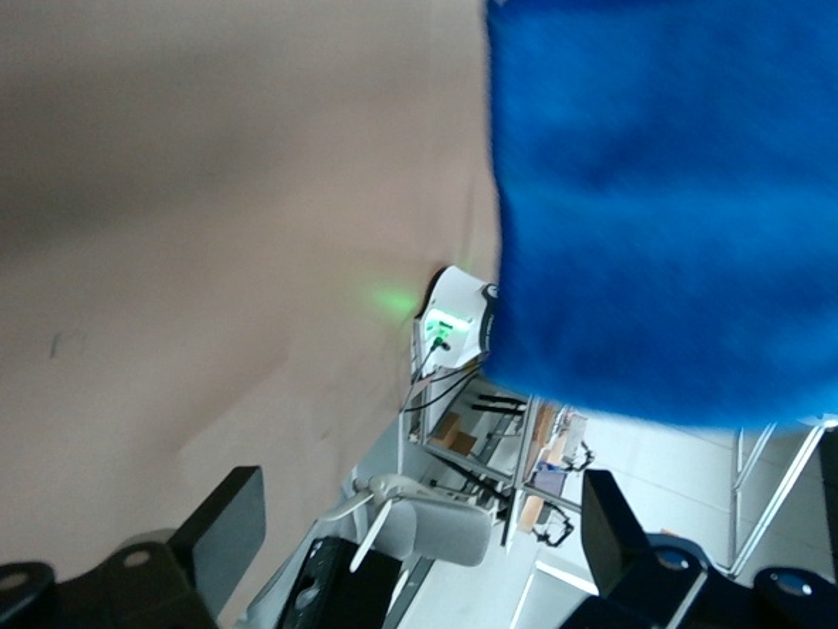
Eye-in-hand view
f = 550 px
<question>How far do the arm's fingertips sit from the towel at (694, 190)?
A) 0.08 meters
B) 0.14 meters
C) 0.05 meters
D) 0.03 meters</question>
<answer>B</answer>
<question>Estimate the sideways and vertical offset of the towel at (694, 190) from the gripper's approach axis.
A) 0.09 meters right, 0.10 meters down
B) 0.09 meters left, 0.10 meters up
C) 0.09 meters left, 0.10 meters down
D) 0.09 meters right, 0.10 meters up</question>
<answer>D</answer>
